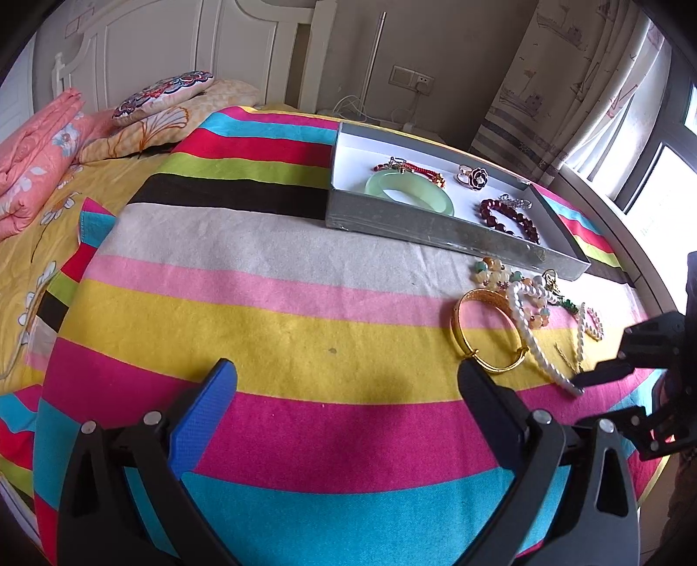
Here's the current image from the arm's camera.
the spot at x=564, y=360 vs the spot at x=176, y=341 closest	The spot at x=176, y=341
point-to-point distance the spot at x=564, y=360–the spot at x=350, y=256	190 millimetres
3D distance between the spot at x=176, y=341 and the spot at x=530, y=98	1024 millimetres
estimated depth of the spot at x=311, y=197	212 millimetres
sensor-to-spot at x=475, y=485 distance	97 millimetres
the spot at x=350, y=256 compared to the spot at x=396, y=432, nearer	The spot at x=396, y=432
viewer distance to the spot at x=530, y=98	547 millimetres
point-to-point distance the spot at x=311, y=197–the spot at x=475, y=485	230 millimetres
